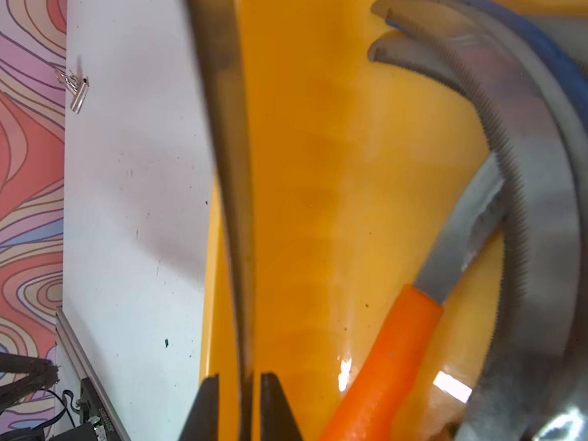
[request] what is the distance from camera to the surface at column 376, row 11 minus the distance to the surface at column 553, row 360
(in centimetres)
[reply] About 3.6 centimeters.
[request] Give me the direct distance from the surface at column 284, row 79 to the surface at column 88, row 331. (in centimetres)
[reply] About 51.2 centimeters.
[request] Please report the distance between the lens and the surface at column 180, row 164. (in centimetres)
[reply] About 28.1 centimeters.
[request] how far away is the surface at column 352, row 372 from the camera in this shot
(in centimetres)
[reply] About 17.4 centimeters.
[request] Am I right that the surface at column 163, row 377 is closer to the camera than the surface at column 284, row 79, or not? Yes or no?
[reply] No.
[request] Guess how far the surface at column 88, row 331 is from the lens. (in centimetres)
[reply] About 47.8 centimeters.
